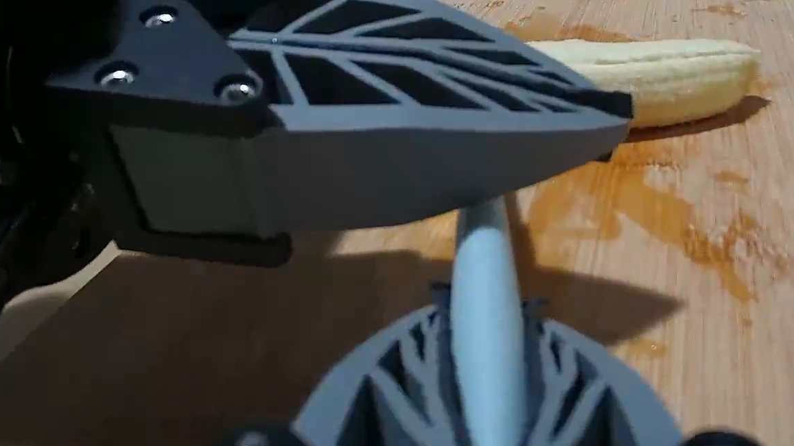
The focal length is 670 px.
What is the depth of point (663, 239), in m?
0.16
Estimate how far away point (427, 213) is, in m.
0.12
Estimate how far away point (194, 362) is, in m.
0.14
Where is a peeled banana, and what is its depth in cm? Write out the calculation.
Location: (683, 77)
Opposite edges: (644, 40), (645, 127)
Size in pixels = √((645 − 644)² + (127 − 40)²) = 87 px
Actual size ≈ 2.7 cm
Distance from the camera = focal length × actual size ÷ size in pixels = 670 × 2.7 ÷ 87 = 20.8 cm
